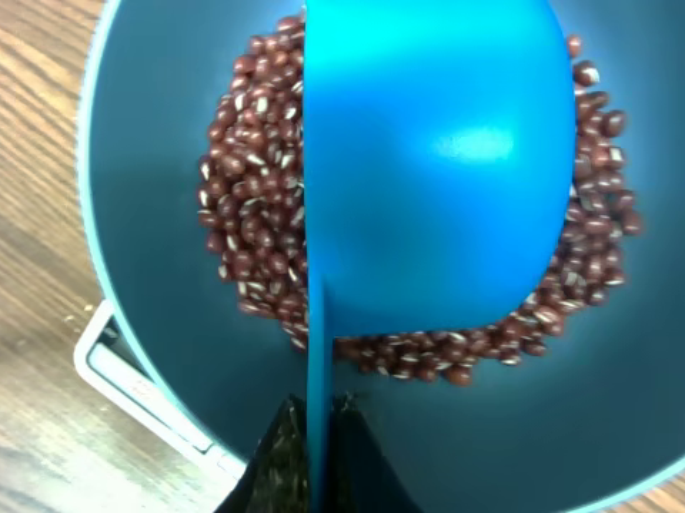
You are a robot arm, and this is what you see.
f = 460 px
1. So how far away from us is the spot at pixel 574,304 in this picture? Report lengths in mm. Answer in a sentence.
By my estimate, the spot at pixel 574,304 is 148 millimeters from the camera.
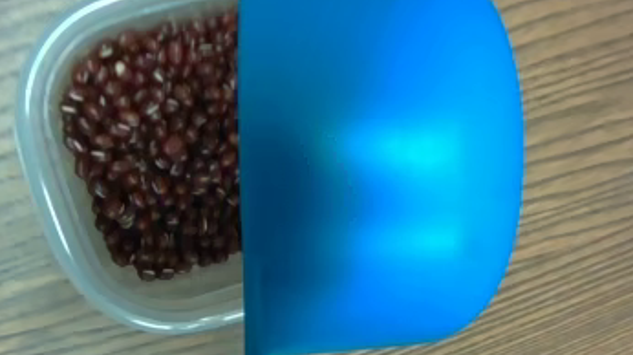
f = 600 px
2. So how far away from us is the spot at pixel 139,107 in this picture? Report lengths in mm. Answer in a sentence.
By my estimate, the spot at pixel 139,107 is 209 millimeters from the camera.
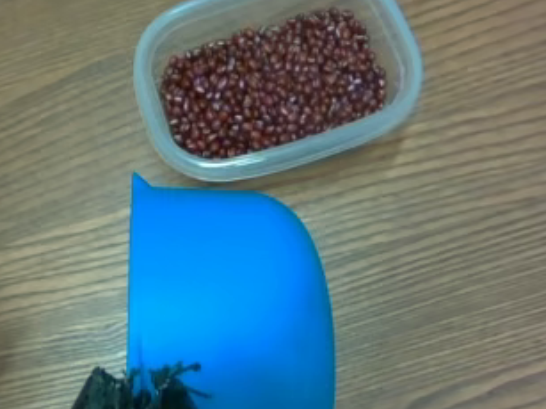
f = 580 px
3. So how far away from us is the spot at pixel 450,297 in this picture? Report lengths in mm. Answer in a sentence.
By my estimate, the spot at pixel 450,297 is 386 millimeters from the camera.
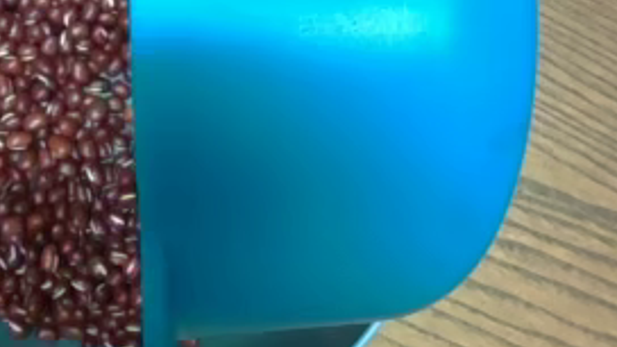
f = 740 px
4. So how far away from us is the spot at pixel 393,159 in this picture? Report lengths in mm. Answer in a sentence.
By my estimate, the spot at pixel 393,159 is 96 millimeters from the camera.
